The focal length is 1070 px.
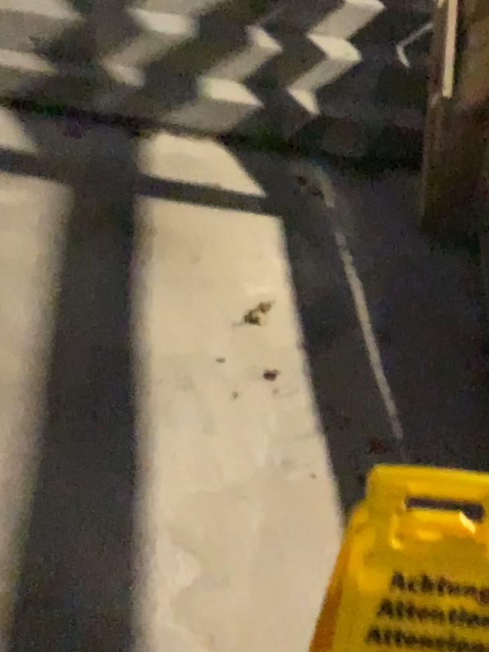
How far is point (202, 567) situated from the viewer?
6.86ft

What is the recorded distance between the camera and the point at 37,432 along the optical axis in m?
2.44

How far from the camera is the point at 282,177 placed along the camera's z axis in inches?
158

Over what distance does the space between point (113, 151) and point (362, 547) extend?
9.53ft

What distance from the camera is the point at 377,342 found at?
9.79ft

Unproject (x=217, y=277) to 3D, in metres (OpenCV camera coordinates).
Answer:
(-0.08, -0.15, 3.27)

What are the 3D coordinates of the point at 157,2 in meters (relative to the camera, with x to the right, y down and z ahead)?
(-0.38, -1.41, 4.63)

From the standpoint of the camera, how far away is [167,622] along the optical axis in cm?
196

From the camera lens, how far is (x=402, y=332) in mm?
3037

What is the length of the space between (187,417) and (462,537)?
4.17ft

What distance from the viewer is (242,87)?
4.43 metres

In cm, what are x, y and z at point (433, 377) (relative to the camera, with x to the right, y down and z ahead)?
(49, 13, 282)

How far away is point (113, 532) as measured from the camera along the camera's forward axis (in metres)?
2.16

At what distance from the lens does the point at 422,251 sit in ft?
11.6
